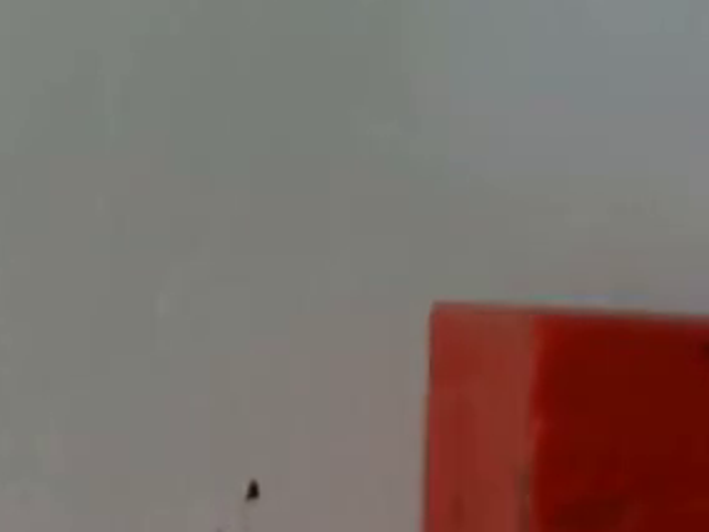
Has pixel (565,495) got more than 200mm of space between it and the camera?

No.

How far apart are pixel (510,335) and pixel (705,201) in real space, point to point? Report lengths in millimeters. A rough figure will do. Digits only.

59

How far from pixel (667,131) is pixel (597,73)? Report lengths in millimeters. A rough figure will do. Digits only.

9

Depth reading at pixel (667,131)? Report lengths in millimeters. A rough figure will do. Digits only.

159

